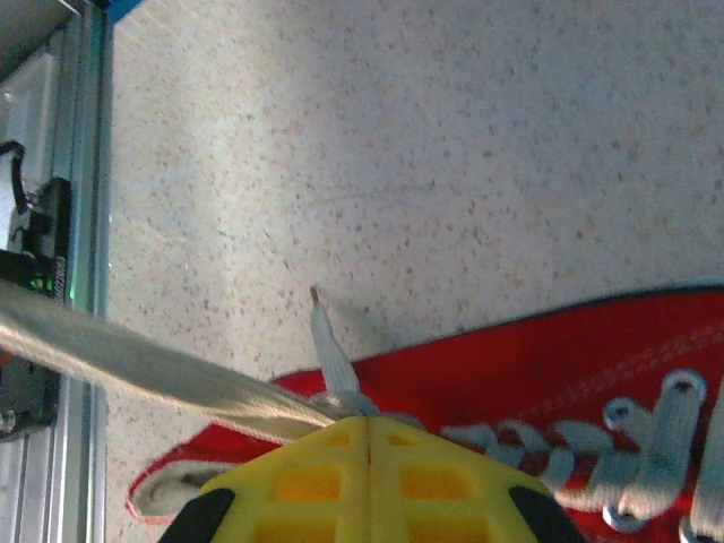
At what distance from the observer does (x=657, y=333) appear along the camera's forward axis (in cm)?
12.1

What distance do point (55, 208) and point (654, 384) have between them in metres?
0.395

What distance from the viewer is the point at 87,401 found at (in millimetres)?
279

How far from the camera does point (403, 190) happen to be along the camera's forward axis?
210 millimetres

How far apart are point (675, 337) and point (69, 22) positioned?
594 mm

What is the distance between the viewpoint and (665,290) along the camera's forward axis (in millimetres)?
126

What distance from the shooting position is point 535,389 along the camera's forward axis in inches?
5.21

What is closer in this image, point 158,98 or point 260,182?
point 260,182

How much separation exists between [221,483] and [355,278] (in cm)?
14.7

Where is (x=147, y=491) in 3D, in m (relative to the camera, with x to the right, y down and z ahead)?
(-0.069, 0.069, 0.140)

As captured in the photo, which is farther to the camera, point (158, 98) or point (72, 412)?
point (158, 98)

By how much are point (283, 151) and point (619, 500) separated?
22.4cm

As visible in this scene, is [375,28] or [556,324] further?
[375,28]

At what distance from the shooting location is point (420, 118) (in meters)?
0.216

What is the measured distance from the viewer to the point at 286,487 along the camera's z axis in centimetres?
7.1

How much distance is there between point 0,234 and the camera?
15.30 inches

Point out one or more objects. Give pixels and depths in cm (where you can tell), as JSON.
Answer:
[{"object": "white lace", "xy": [335, 359]}, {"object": "shoe", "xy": [543, 361], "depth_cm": 13.4}]

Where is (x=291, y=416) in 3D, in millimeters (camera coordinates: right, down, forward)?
(-19, 37, 117)
